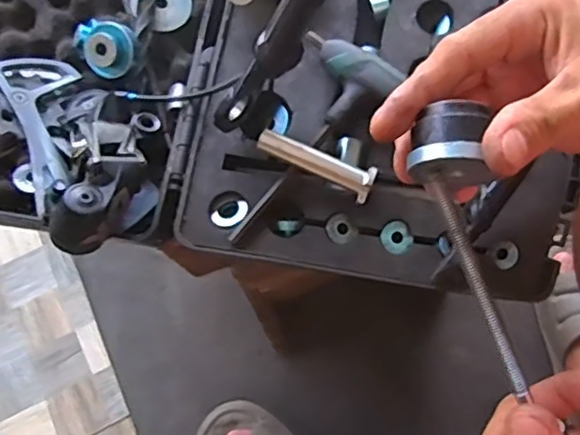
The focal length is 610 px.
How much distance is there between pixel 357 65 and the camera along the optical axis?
0.40 meters

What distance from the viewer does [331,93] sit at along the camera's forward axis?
0.42 m

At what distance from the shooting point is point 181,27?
0.47 metres

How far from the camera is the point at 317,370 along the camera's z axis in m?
0.78

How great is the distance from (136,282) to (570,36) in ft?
2.34

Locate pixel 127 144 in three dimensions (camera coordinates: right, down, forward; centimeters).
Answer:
(-9.2, -4.4, 38.2)

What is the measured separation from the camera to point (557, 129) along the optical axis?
22.5 centimetres

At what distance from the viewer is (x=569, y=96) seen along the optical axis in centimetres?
22.8

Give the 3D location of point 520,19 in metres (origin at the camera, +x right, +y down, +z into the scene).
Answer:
(0.101, -0.086, 0.248)

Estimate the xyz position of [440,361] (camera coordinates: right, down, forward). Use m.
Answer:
(0.194, 0.180, 0.746)

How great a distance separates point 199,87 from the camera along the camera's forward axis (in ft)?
1.40

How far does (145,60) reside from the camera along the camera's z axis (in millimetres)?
459

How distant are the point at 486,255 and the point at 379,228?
7.3cm

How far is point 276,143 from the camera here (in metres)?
0.39

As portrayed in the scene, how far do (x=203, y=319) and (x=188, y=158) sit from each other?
18.32 inches
